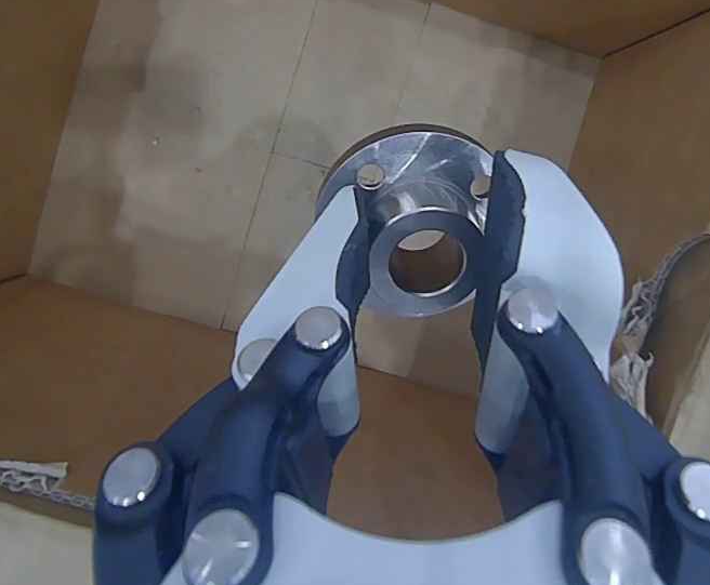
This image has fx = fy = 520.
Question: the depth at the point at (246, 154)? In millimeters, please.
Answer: approximately 304 millimeters

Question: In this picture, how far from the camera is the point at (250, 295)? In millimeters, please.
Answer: approximately 325 millimeters

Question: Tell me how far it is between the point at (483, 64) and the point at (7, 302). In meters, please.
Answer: approximately 0.281 meters

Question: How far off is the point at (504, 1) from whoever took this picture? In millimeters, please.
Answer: approximately 237 millimeters

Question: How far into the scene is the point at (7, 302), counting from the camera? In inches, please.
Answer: approximately 11.2 inches

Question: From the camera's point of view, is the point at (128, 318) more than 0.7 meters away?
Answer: nope

